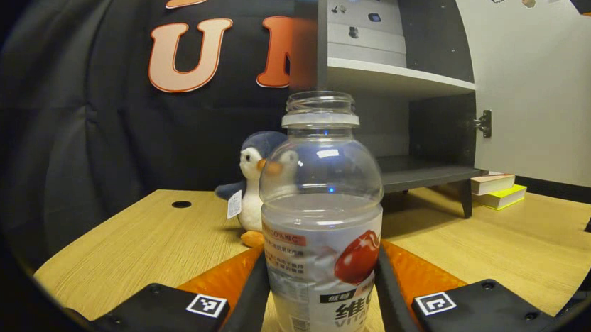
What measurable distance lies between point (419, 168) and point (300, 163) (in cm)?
41.1

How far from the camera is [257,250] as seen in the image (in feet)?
0.449

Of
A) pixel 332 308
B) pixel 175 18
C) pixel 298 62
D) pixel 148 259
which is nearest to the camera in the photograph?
pixel 332 308

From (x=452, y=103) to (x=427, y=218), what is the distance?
0.314 metres

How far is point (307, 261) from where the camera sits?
9.5 cm

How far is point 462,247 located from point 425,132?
0.364m

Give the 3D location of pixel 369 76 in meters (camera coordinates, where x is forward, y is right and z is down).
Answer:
(0.338, 0.123, -0.169)

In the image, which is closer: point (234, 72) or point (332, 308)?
point (332, 308)

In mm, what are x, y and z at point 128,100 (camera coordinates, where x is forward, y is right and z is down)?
(657, -647, -252)

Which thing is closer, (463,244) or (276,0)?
(463,244)

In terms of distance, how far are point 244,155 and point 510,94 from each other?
510 mm

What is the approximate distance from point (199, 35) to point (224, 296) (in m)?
0.871

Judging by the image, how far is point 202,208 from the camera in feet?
1.919

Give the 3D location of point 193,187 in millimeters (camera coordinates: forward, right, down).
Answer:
(758, -366, 95)

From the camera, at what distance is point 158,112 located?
0.684m

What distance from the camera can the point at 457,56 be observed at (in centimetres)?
37.4

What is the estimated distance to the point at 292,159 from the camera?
10.5 centimetres

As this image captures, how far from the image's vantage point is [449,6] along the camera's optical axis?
33.3 centimetres

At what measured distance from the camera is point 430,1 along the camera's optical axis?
1.302ft

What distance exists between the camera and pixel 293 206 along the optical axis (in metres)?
0.101

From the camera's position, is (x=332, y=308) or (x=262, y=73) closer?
(x=332, y=308)

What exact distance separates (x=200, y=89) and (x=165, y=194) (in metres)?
0.416

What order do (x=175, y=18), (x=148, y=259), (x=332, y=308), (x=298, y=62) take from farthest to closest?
(x=175, y=18)
(x=298, y=62)
(x=148, y=259)
(x=332, y=308)
